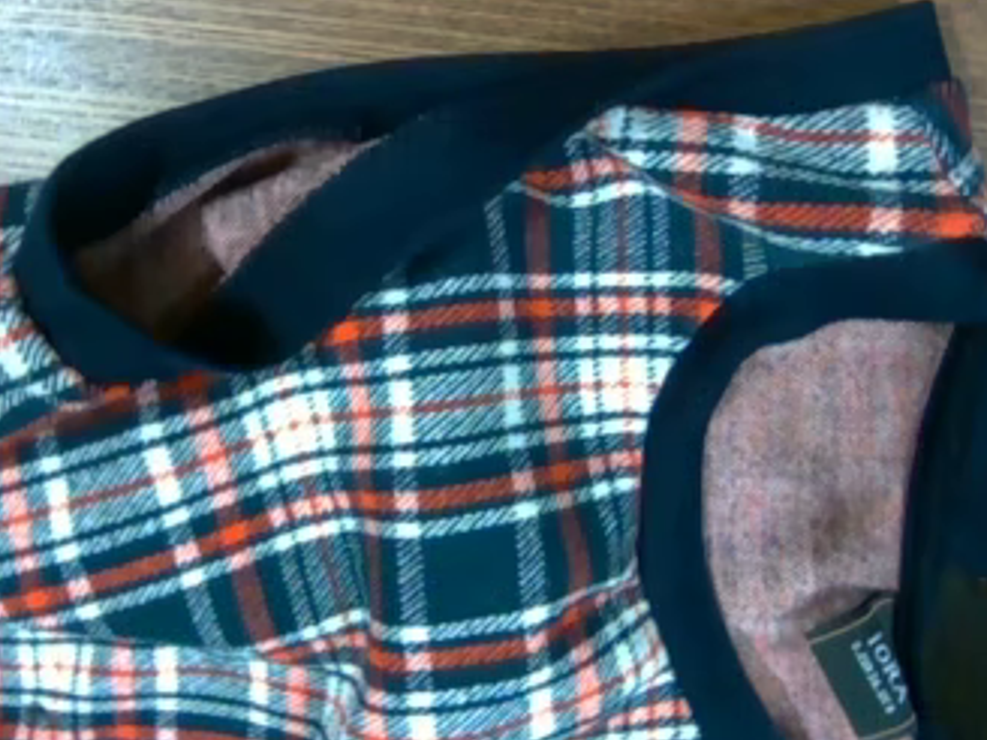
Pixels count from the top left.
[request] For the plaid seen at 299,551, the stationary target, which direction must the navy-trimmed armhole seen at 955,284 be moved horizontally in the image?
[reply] Left
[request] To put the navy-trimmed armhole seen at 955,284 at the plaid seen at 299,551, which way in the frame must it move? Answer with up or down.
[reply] Down
